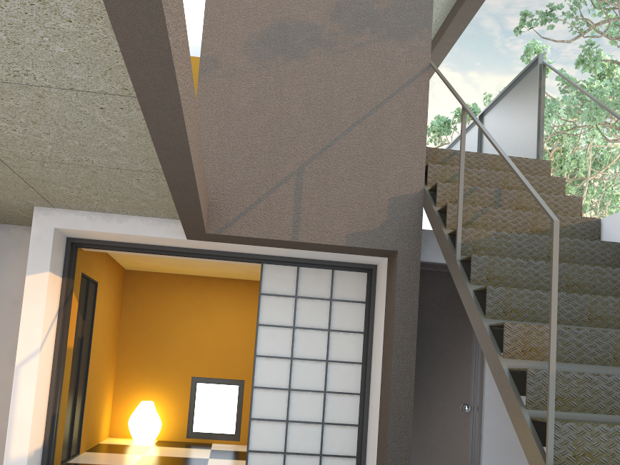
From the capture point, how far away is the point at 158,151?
2864 millimetres

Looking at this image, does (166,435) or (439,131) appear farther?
(439,131)

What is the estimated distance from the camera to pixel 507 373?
9.98 feet

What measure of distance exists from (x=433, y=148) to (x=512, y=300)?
2003 millimetres

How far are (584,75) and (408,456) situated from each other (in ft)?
51.6

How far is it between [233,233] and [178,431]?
155 inches

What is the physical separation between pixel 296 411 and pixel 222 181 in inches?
78.0

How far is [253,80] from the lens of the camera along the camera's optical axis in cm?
483

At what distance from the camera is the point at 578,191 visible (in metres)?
12.2

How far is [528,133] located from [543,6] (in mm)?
14131

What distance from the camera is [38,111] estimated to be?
2.89 meters

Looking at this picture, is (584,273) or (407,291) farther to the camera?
(407,291)

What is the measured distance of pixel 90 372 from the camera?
20.4 ft

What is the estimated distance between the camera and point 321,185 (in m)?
4.73

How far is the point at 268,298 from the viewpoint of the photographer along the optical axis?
17.4ft

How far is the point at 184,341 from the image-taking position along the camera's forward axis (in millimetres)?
7744

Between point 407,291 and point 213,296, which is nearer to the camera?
point 407,291

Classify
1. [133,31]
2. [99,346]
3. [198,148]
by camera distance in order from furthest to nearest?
[99,346] → [198,148] → [133,31]

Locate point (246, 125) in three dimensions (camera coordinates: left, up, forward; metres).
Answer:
(0.47, 0.78, 4.75)

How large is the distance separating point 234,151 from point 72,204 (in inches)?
48.6

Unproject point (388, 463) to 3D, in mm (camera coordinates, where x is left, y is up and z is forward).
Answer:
(-566, -1646, 4373)

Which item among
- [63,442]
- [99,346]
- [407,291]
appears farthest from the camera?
[99,346]

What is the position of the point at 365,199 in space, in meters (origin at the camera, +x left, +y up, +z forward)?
(-0.41, 0.24, 4.75)
